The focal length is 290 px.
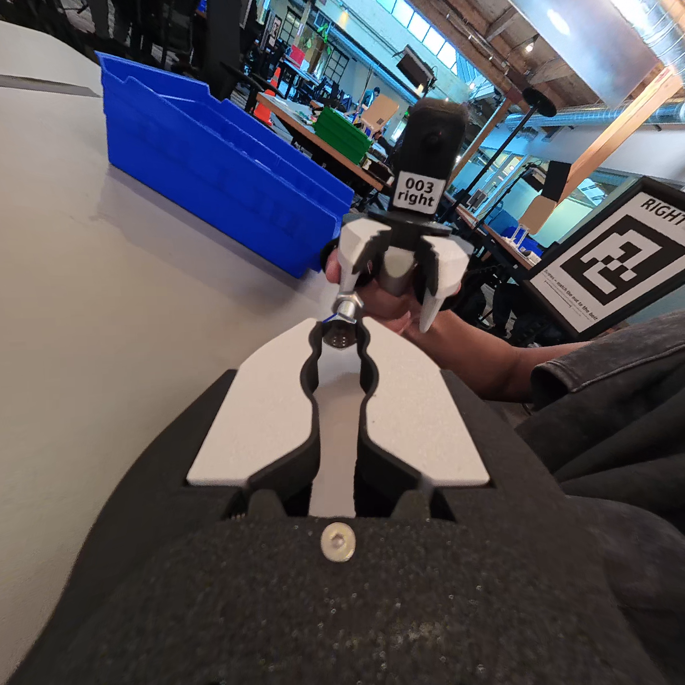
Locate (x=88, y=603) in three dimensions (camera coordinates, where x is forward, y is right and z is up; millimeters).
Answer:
(45, -40, -41)

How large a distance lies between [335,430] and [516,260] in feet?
7.654

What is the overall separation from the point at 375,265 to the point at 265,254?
206 mm

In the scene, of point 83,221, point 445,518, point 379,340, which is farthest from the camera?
point 83,221

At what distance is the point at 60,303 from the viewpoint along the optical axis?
0.668 feet

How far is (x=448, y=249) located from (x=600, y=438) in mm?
286

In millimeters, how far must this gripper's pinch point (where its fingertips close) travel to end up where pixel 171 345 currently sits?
160

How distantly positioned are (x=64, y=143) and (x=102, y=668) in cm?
48.7

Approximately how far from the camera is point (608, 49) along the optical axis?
9.491 ft

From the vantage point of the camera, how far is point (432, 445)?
7.0 cm

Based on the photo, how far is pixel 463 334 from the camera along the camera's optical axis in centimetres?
39.6

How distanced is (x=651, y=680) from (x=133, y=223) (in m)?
0.406

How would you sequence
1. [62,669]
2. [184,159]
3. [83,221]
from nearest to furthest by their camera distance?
[62,669] < [83,221] < [184,159]

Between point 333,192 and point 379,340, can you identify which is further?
point 333,192

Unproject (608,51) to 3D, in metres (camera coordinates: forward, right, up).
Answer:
(2.904, 2.691, 2.936)

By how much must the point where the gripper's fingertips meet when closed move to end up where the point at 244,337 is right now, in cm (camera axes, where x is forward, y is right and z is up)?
(13.2, -9.3, -0.5)

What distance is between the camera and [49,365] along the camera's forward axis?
0.573 ft

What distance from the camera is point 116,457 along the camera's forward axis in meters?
0.162

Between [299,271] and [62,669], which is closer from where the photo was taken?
[62,669]

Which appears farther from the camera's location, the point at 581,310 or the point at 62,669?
the point at 581,310

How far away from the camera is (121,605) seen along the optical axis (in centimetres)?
4.2

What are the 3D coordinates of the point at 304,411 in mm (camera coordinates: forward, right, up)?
(79, -10, -19)

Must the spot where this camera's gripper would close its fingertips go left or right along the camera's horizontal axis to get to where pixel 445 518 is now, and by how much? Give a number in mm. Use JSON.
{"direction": "right", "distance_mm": 23}

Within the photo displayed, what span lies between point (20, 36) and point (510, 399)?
3.064 feet

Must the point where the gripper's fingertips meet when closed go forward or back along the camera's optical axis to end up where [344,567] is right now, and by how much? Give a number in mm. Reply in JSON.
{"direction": "back", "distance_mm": 97}

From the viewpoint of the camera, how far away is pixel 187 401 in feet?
0.671

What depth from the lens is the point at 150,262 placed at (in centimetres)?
27.5
